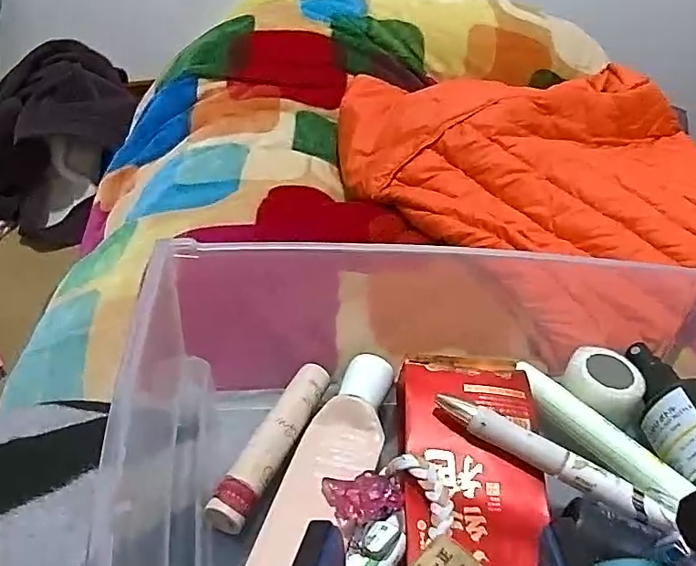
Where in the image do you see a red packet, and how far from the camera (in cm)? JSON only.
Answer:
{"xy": [510, 520], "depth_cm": 17.9}

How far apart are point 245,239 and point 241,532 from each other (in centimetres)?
29.0

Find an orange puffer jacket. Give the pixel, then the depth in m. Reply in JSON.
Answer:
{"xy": [554, 161], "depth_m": 0.515}

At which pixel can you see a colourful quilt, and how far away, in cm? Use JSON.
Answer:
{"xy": [226, 133], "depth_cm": 63.6}

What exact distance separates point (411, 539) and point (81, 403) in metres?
0.171

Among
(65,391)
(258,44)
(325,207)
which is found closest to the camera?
(65,391)

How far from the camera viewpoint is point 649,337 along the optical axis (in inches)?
10.26

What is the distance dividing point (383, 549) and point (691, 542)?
96mm

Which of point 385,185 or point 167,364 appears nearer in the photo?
point 167,364

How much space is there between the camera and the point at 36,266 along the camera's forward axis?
2.401 ft

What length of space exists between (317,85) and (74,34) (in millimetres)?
1203

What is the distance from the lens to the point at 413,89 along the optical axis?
0.745 m

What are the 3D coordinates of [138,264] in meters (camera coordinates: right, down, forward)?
(-0.171, -0.020, 0.437)

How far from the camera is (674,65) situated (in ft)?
5.244

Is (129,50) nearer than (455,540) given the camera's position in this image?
No

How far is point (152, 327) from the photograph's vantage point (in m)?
0.171

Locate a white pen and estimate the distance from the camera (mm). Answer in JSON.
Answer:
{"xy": [535, 443], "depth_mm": 191}

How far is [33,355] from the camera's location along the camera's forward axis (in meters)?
0.407

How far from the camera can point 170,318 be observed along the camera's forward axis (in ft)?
0.666

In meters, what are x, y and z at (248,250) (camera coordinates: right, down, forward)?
(-0.038, -0.013, 0.212)

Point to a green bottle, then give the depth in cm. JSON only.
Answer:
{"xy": [690, 416], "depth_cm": 20.1}

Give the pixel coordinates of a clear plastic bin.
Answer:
(142, 389)

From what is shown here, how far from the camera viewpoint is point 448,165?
527mm
